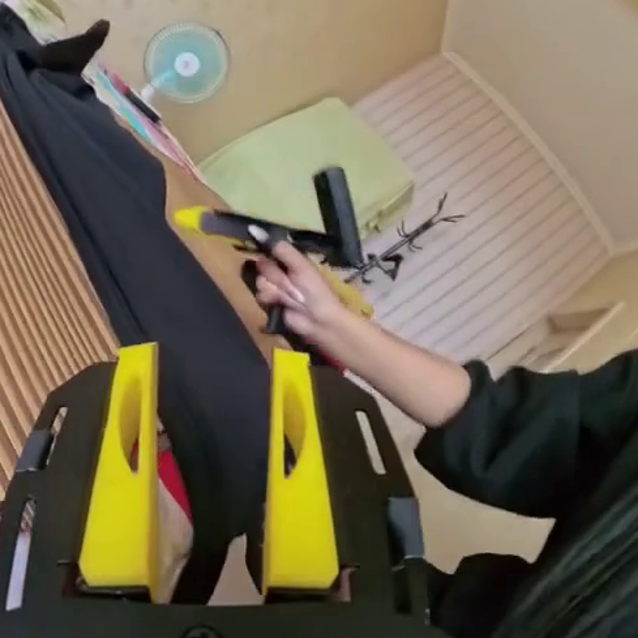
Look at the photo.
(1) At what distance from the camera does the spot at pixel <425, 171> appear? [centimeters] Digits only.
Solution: 308.2
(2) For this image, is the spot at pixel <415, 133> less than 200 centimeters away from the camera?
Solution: No
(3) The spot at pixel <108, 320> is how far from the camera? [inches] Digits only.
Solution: 9.1
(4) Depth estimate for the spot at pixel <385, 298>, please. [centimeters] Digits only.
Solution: 307.8
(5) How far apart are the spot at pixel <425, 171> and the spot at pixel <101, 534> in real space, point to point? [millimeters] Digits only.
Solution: 3441
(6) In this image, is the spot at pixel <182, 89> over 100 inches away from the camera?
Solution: No
